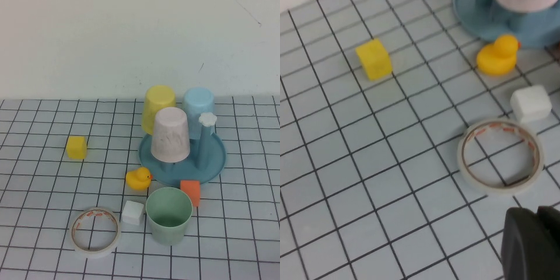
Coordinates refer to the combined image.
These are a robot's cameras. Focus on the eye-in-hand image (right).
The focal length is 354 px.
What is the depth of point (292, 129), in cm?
46.6
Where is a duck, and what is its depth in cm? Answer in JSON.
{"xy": [497, 55], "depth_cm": 44.4}
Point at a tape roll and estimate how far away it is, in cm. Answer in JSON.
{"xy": [500, 155], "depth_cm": 40.6}
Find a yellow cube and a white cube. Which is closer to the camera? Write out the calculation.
Yellow cube: pixel (375, 59), depth ≈ 46.6 cm
White cube: pixel (531, 102), depth ≈ 40.2 cm
Compare the depths: 40.2 < 46.6
Answer: white cube
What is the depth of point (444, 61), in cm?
48.2
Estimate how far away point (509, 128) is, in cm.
41.8
